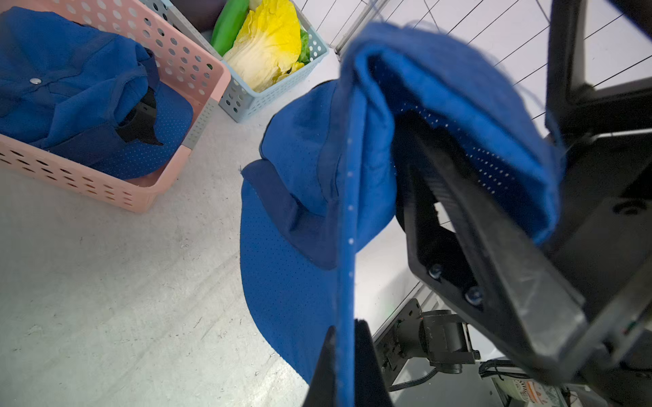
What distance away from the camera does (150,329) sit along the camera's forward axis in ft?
0.804

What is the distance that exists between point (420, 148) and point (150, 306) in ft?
1.041

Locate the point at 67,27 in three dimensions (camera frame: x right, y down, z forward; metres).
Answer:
(-0.283, -0.174, 0.240)

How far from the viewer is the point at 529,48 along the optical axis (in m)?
0.473

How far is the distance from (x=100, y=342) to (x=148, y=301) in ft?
0.148

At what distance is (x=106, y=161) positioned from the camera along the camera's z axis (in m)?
0.245

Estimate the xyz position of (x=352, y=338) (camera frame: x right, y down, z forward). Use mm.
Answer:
(5, 40, 72)

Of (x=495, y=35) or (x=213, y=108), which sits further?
(x=495, y=35)

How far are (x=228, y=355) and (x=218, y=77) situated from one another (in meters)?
0.347

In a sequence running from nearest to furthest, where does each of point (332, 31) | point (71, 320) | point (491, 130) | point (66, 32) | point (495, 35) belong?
point (491, 130)
point (71, 320)
point (66, 32)
point (495, 35)
point (332, 31)

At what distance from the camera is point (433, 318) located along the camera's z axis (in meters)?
0.389

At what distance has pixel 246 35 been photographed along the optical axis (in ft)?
1.263

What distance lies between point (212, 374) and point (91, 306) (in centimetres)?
13.9

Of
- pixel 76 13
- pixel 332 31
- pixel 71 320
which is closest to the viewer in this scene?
pixel 71 320

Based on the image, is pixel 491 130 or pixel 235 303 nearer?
pixel 491 130

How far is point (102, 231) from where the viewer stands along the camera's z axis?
245mm

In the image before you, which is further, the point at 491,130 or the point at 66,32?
the point at 66,32

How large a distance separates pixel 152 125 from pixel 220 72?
0.112 m

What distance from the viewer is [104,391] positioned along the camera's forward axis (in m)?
0.212

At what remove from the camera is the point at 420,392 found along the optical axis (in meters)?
0.459

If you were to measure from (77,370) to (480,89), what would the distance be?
1.156 feet

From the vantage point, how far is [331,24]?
26.09 inches

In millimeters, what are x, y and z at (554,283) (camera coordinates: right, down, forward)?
(57, 19, 60)
